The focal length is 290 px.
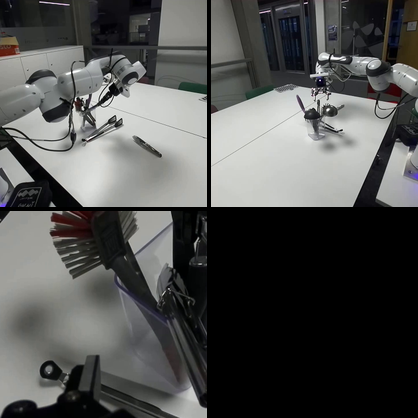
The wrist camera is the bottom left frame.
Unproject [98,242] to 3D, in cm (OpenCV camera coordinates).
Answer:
(-0.3, -5.4, 22.1)

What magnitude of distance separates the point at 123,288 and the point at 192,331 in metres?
0.083

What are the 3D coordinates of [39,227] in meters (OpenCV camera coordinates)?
(-0.118, -0.162, 0.558)

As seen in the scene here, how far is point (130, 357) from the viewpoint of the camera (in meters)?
0.395

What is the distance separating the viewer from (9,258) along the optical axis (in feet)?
1.739

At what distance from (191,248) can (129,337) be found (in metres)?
0.183

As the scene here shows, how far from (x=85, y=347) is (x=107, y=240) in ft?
0.714

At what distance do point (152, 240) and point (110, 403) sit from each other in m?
0.207

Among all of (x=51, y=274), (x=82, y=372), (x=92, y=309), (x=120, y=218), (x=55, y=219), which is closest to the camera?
(x=82, y=372)

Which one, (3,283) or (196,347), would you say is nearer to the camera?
(196,347)

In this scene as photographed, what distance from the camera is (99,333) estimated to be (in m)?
0.423

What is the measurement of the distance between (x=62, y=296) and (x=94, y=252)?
24.0 centimetres

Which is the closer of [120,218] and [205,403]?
[205,403]

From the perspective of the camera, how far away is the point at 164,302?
0.242 metres

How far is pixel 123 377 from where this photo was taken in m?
0.381

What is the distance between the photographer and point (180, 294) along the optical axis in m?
0.243

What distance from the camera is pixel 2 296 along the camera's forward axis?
0.488 meters

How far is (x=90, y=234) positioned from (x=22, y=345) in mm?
261

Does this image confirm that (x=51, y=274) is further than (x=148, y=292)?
Yes

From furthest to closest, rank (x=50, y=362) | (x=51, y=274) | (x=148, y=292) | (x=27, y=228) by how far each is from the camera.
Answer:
(x=27, y=228) → (x=51, y=274) → (x=50, y=362) → (x=148, y=292)

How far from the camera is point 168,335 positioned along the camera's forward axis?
251mm

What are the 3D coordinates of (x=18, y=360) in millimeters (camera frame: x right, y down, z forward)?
(-123, 67, 422)

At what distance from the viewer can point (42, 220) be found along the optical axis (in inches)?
22.37
